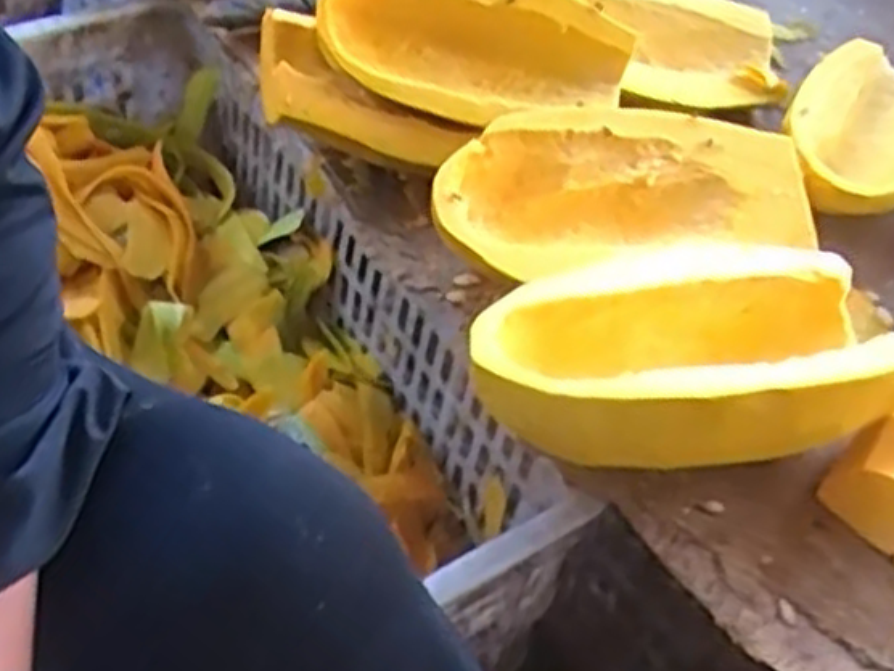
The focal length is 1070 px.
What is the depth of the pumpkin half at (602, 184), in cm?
63.1
